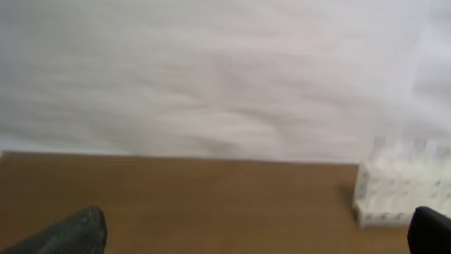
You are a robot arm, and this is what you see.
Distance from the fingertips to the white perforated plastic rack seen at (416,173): 420 millimeters.
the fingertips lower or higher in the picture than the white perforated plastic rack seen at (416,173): Lower.
